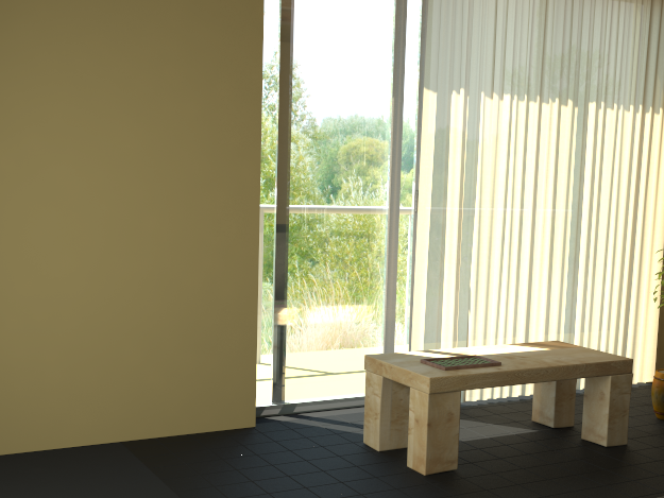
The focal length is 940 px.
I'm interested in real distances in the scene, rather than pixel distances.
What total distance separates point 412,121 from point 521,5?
816mm

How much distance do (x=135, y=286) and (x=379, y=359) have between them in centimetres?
110

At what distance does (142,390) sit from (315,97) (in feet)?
5.30

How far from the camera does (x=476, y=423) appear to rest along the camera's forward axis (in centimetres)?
457

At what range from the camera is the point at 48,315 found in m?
3.92

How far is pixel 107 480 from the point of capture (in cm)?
359

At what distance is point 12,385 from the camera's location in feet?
12.7

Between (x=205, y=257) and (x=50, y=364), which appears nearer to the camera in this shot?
(x=50, y=364)

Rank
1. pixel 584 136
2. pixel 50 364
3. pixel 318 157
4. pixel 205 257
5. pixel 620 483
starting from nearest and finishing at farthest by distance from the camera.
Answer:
pixel 620 483 → pixel 50 364 → pixel 205 257 → pixel 318 157 → pixel 584 136

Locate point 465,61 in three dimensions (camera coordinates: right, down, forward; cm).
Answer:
(67, -94, 476)

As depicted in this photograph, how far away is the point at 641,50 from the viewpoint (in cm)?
529

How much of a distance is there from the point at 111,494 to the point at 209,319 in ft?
3.40

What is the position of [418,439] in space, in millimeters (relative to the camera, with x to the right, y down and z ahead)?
(347, 767, 3762)

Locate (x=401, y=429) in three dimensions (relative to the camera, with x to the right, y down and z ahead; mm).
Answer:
(302, 790, 4085)

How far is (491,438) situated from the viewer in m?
4.30

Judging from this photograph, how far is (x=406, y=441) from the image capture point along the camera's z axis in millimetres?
4104

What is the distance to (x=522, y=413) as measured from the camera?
15.7ft

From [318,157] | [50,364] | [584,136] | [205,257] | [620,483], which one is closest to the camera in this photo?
[620,483]

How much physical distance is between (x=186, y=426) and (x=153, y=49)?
65.2 inches

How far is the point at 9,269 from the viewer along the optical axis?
12.6 feet

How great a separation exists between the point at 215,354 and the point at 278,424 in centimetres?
48

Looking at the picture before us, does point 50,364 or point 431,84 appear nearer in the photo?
point 50,364

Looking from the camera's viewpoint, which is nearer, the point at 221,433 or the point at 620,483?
the point at 620,483
